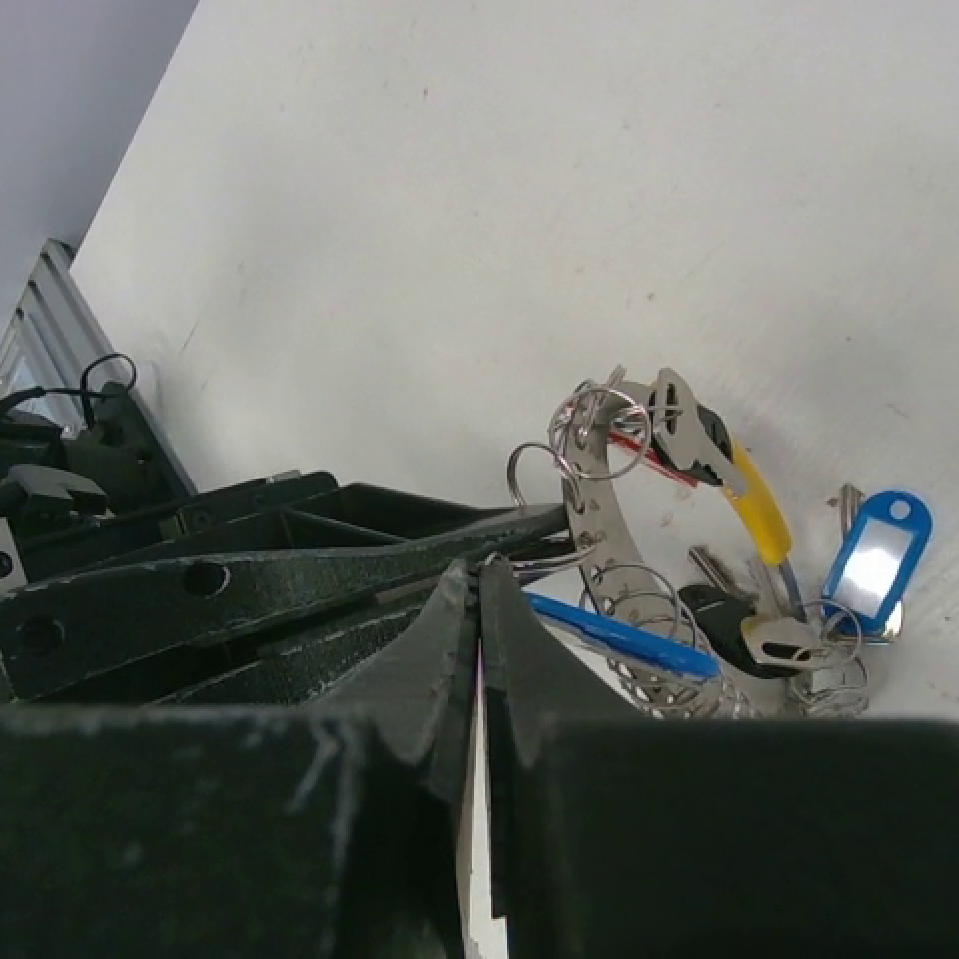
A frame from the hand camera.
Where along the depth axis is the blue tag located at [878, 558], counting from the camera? Looks like 24.4 centimeters.
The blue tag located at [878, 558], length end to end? That's around 4.3 centimeters.
